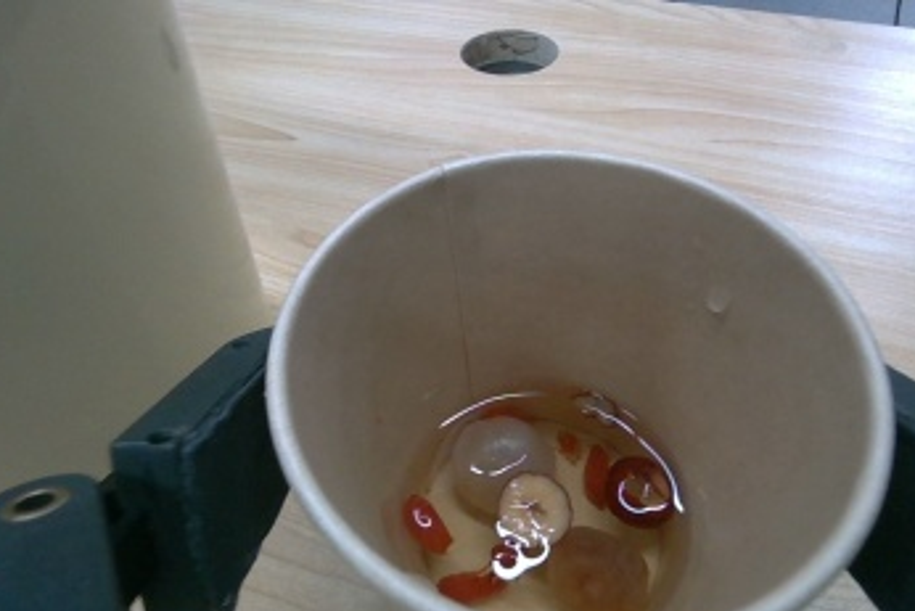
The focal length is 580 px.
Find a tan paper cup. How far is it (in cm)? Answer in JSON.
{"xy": [540, 268], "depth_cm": 9.7}
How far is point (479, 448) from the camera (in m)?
0.115
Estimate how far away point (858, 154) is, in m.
0.228
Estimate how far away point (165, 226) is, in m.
0.108
